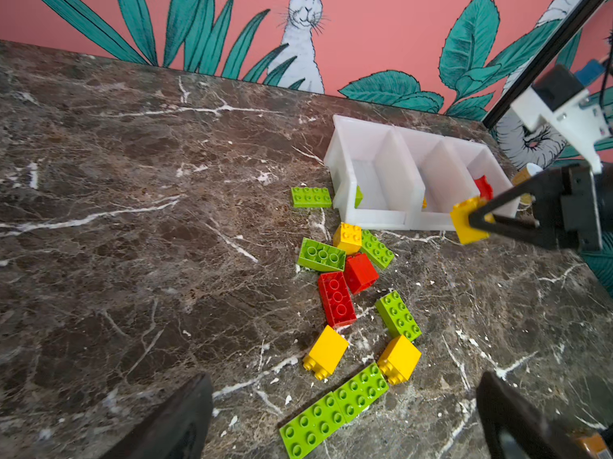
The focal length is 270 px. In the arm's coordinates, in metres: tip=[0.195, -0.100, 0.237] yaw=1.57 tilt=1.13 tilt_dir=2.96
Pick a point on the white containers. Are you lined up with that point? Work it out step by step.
White containers: at (381, 217)
Spot straight below the gripper: (259, 425)
Offset right in the image ≈ 0.139 m
Offset up in the image ≈ 0.251 m
Image right, in the arm's axes = (cos(yaw), sin(yaw)) = (cos(1.57), sin(1.57)) = (0.001, 1.000)
Image up, in the arm's axes = (-sin(yaw), cos(yaw)) = (-1.000, 0.001)
Move = offset right * image right + offset up * image up = 0.139 * (0.001, 1.000) + 0.251 * (-1.000, 0.001) = (-0.251, 0.139) m
New position = tip + move = (0.195, -0.100) + (-0.251, 0.139) = (-0.056, 0.039) m
Distance to move = sqrt((-0.251)^2 + 0.139^2) = 0.287 m
Lined up (within 0.02 m)? 0.287 >= 0.02, so no
